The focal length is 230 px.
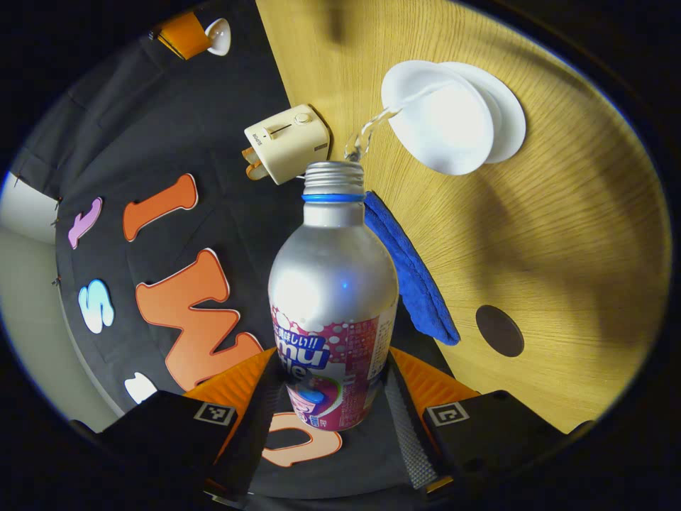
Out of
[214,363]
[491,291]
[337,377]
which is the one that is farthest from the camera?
[214,363]

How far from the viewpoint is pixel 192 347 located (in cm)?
39.5

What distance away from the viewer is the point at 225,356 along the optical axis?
0.398 metres

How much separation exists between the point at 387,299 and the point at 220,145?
0.596m

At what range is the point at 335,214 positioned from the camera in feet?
0.289

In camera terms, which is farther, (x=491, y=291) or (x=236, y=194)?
(x=236, y=194)

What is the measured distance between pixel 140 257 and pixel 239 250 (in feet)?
1.009

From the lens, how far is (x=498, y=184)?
13.9 centimetres

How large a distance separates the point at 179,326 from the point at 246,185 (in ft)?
1.357

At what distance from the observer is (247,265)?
0.492 meters

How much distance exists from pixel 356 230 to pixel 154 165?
2.182ft

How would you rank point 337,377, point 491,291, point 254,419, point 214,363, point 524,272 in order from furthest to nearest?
point 214,363, point 491,291, point 524,272, point 337,377, point 254,419

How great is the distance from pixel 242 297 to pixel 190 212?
27.1 centimetres

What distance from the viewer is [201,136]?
441mm

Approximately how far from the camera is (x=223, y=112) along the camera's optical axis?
0.445 m

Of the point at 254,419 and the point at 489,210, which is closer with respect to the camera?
the point at 254,419

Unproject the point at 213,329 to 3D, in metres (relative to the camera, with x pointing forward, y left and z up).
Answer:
(0.417, 0.276, -0.185)

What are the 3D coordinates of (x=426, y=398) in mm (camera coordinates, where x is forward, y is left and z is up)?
(78, -40, -73)

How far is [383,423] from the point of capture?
38.1cm

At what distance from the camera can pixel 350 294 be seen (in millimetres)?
83

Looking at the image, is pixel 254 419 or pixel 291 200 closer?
pixel 254 419

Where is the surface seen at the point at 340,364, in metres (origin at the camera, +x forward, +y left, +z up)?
(0.091, 0.000, -0.055)

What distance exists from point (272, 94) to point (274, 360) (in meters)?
0.705
